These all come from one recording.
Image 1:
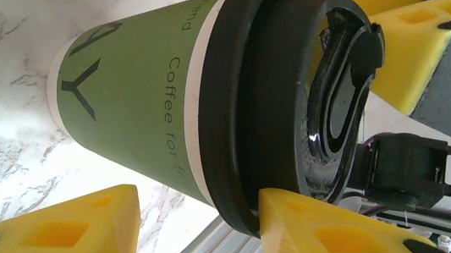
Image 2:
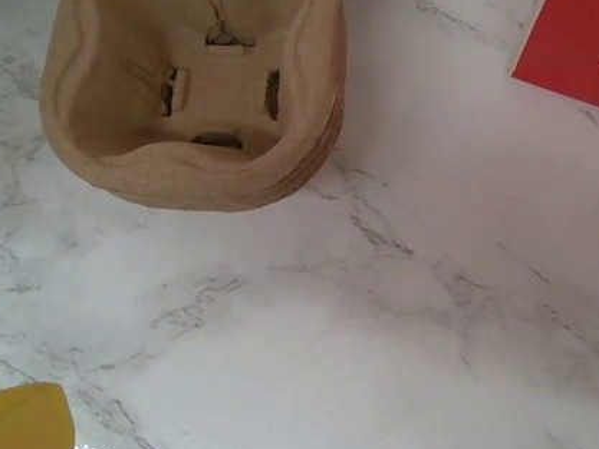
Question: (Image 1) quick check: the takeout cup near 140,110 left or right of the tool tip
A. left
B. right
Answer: A

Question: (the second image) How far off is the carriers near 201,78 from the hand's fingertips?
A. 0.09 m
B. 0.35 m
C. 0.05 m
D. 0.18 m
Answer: D

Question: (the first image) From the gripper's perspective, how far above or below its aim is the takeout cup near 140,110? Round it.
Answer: up 0.02 m

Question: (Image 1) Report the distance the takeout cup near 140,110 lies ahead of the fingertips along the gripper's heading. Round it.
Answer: 0.02 m

